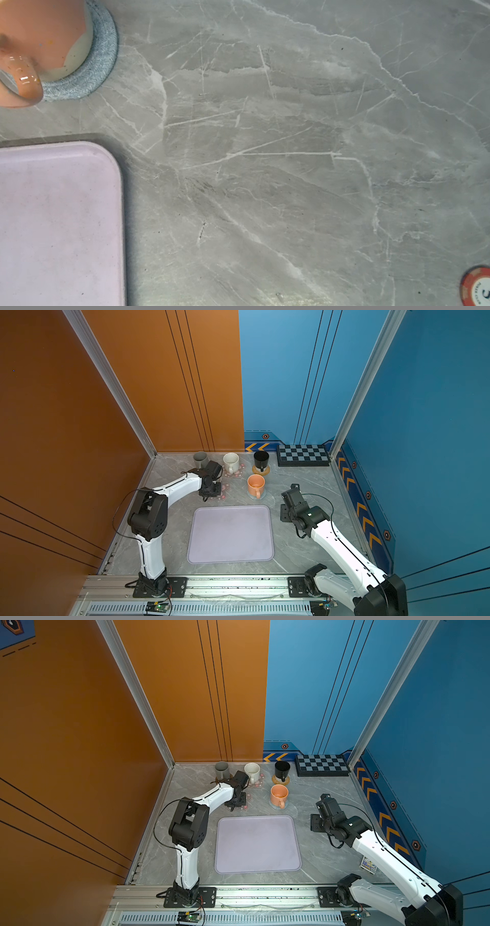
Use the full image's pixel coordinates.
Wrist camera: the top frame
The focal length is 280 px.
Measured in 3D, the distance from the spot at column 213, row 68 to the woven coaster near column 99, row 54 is 104 mm.
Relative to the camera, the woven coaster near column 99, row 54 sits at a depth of 246 mm.
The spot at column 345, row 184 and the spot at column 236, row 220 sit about 98 mm from each other.
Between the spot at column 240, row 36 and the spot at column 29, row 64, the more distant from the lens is the spot at column 240, row 36.
